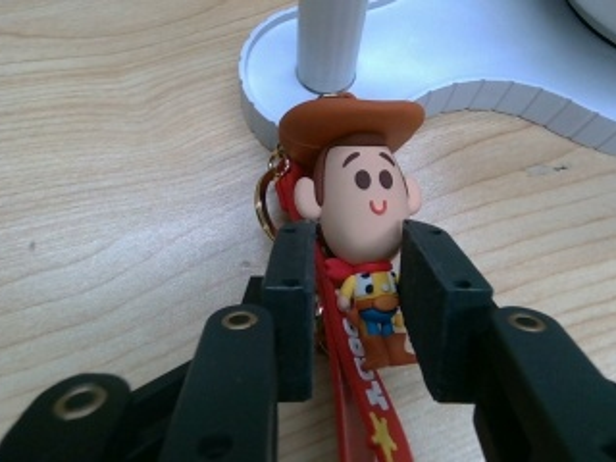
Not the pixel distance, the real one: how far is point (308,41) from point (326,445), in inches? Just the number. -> 4.5
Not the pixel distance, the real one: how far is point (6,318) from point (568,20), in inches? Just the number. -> 8.6
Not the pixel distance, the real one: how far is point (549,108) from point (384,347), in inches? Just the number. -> 4.4
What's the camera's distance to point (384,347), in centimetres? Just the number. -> 9.2
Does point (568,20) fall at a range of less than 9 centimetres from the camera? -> no
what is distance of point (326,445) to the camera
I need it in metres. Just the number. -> 0.114
